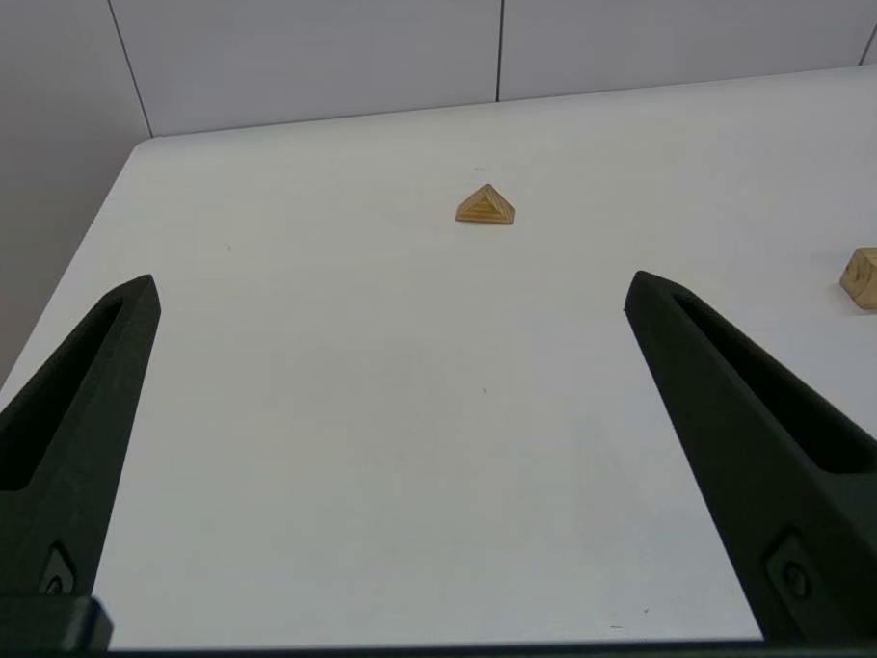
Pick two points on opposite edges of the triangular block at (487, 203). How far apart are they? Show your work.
True size ≈ 4.0 cm
Opposite edges: (461, 202), (509, 204)
Apparent size = √((509 − 461)² + (204 − 202)²) = 48 px
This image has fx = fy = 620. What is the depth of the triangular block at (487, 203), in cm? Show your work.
Distance from the camera = focal length × true size / apparent size = 620 × 4.0 / 48 = 51.7 cm
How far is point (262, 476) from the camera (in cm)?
34.9
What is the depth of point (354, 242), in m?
0.520
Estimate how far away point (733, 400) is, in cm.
8.9
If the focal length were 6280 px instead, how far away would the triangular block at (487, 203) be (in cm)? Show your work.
Distance from the camera = focal length × true size / apparent size = 6280 × 4.0 / 48 = 523.3 cm
